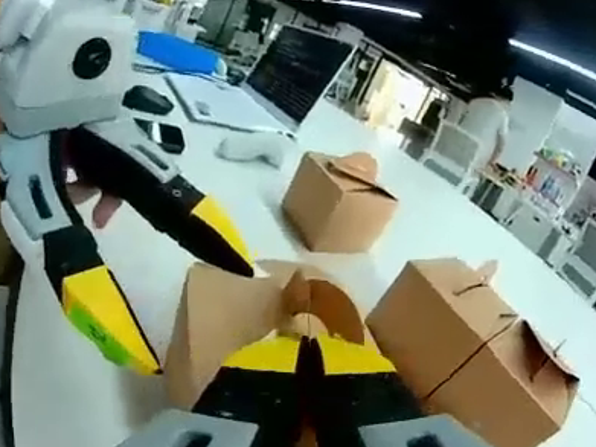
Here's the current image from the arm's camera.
Order the laptop and the box at column 339, row 209 by distance to the camera: which is closest?
Answer:
The box
Check whether the width of the box at column 339, row 209 is under 300 millimeters. (yes/no)
Answer:
Yes
